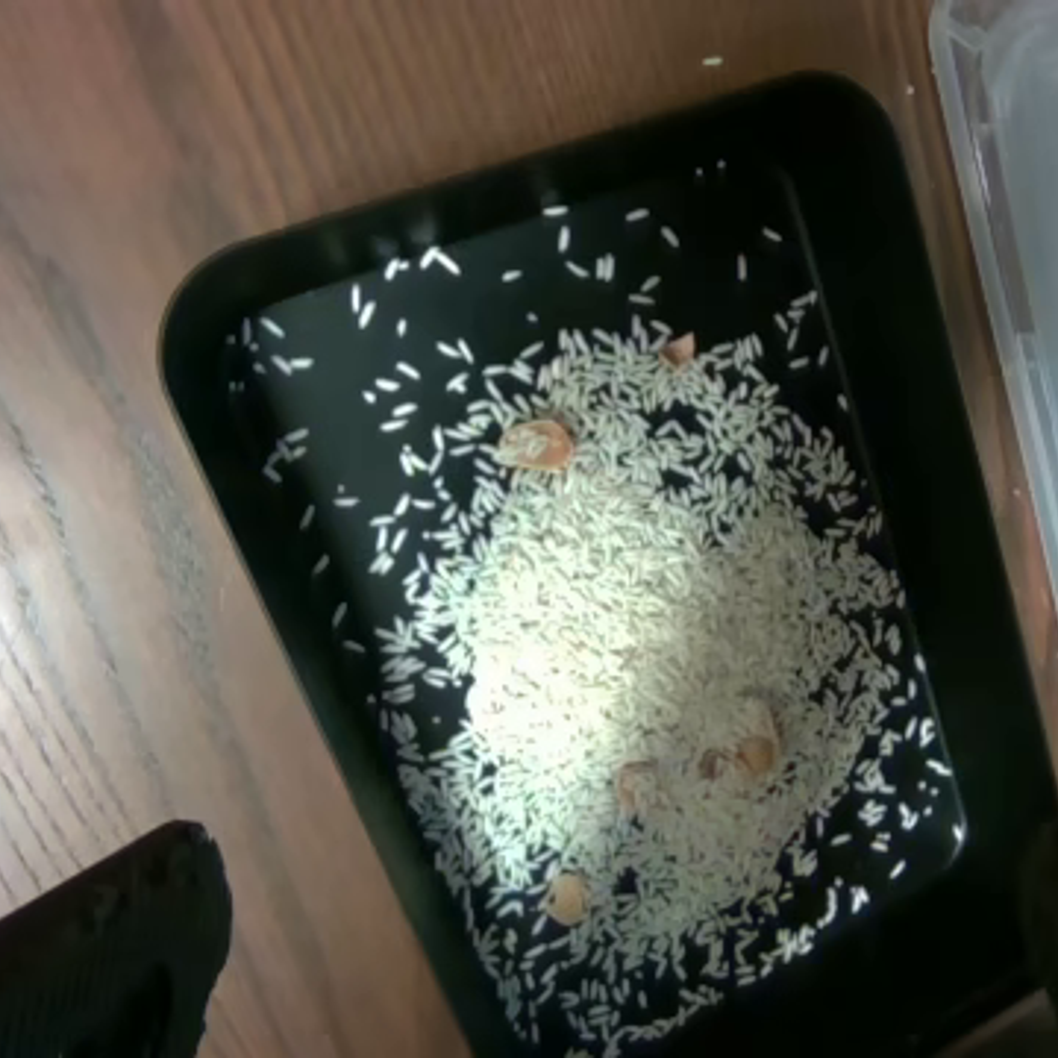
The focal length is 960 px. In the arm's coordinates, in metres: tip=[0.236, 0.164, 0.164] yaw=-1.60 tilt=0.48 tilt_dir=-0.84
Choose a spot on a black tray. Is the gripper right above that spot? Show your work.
Black tray: pixel (915, 968)
Spot straight below the gripper: (391, 575)
Error right in the picture: about 0.170 m
Error up in the picture: about -0.143 m
Picture right, in the arm's axes = (cos(yaw), sin(yaw)) = (cos(-1.60), sin(-1.60)) = (-0.029, -1.000)
Picture up, in the arm's axes = (-sin(yaw), cos(yaw)) = (1.000, -0.029)
Move = error right * picture right + error up * picture up = 0.170 * (-0.029, -1.000) + (-0.143) * (1.000, -0.029) = (-0.148, -0.166) m
Goal = tip + move = (0.236, 0.164) + (-0.148, -0.166) = (0.088, -0.002) m
Distance to move = sqrt((-0.148)^2 + (-0.166)^2) = 0.222 m
Lined up (within 0.02 m)? 0.222 >= 0.02, so no
